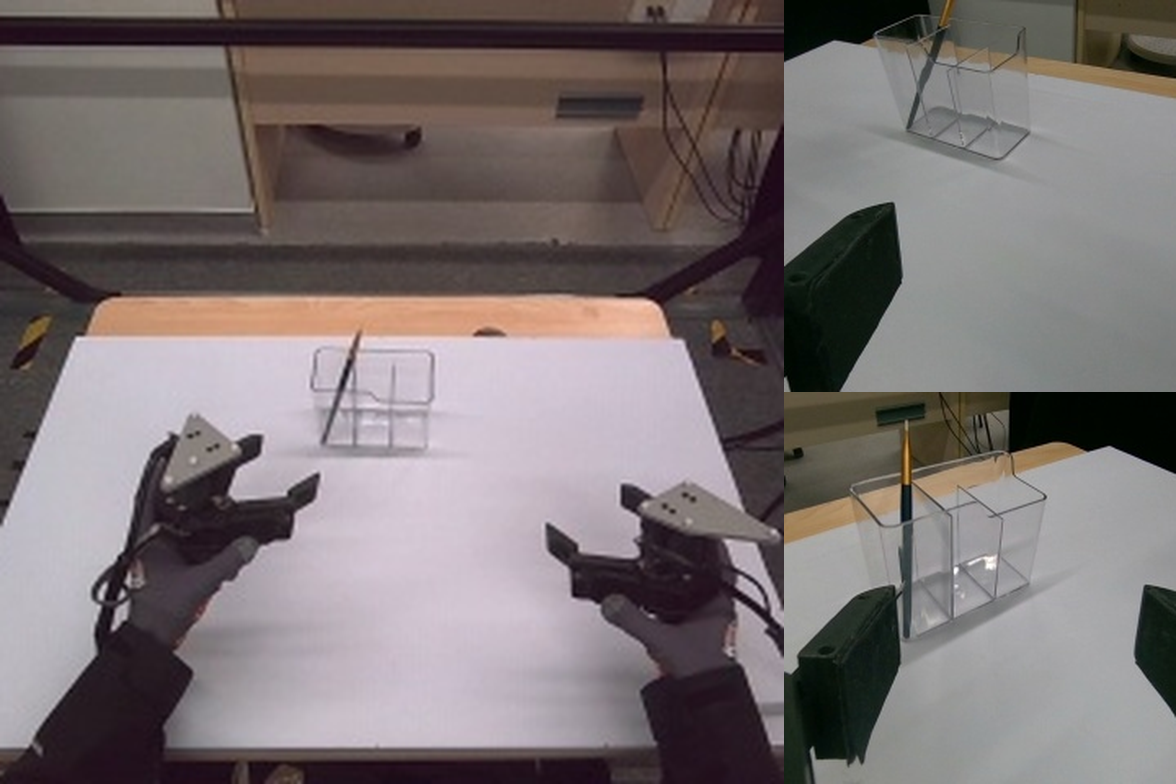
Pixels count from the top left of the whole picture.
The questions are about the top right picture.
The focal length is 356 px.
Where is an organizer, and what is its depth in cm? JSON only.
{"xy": [980, 91], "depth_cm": 28.2}
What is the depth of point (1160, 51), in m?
1.694
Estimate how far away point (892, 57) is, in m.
0.315
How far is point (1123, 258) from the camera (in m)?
0.237
